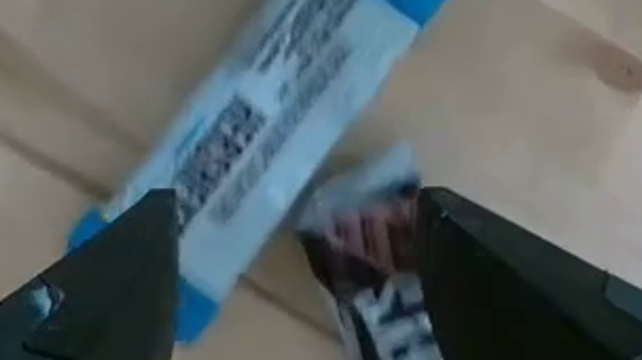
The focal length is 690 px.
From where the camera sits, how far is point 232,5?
14.7 cm

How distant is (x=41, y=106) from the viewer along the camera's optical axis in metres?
0.143

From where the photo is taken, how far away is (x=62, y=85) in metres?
0.144

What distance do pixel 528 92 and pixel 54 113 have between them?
4.08 inches

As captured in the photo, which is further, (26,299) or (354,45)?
(354,45)

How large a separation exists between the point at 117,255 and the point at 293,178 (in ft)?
0.205

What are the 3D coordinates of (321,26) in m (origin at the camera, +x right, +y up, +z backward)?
(0.000, 0.032, -0.140)

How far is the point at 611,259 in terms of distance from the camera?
0.159 metres

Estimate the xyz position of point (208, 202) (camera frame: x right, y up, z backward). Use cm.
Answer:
(-2.3, -0.4, -13.8)

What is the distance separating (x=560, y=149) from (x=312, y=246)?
0.193 ft

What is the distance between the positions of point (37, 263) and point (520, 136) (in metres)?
0.108

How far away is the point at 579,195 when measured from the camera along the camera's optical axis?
0.157m

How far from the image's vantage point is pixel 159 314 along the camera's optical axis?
3.37 inches

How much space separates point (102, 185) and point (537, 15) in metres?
0.102

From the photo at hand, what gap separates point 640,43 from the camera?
6.23 inches

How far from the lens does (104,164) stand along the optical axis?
5.72 inches

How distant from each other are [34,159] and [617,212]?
127 mm

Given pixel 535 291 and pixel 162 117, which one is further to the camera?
pixel 162 117

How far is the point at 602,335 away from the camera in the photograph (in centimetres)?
7.0

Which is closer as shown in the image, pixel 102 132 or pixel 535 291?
pixel 535 291

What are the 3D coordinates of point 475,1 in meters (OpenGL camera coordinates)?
(0.034, 0.040, -0.154)
